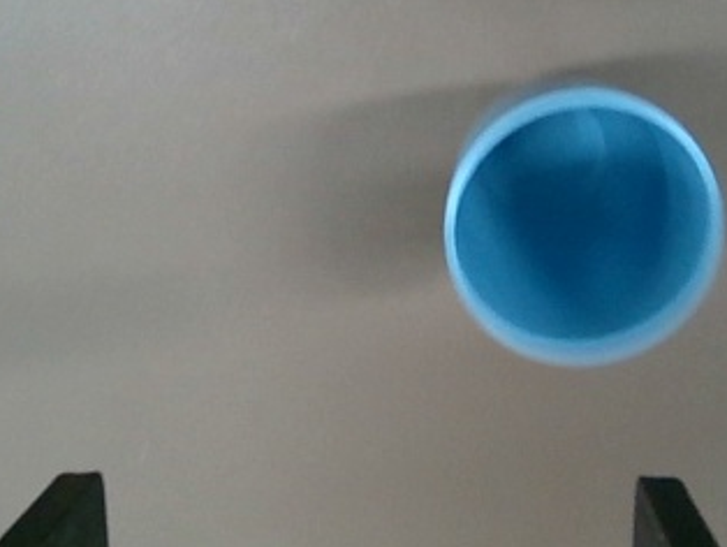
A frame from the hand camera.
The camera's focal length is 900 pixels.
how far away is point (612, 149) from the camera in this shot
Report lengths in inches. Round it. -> approximately 13 inches
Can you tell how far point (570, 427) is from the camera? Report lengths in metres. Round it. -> approximately 0.38 metres
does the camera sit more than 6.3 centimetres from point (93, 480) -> yep
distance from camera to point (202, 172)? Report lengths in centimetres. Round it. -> approximately 35 centimetres
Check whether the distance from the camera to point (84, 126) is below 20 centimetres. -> nope
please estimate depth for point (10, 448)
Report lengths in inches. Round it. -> approximately 16 inches
